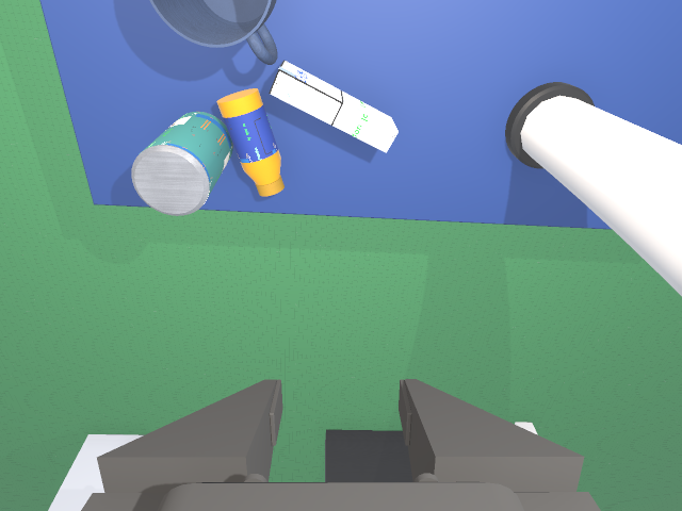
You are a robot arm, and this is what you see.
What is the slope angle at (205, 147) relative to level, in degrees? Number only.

90

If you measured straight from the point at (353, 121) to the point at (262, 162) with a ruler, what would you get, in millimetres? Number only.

104

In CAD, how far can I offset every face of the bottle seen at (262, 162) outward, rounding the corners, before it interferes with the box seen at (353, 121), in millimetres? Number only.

15

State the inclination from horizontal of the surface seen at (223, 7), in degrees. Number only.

0

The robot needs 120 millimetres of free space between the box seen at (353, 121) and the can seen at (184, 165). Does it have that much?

no

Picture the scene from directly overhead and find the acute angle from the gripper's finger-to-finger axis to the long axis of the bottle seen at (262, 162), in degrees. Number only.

76

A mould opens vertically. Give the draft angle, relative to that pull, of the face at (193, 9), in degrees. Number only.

6

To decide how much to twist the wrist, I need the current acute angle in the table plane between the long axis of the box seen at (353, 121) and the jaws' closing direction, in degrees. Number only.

27

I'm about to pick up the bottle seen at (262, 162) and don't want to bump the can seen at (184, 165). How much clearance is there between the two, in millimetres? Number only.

4

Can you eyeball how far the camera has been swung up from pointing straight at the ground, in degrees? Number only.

32

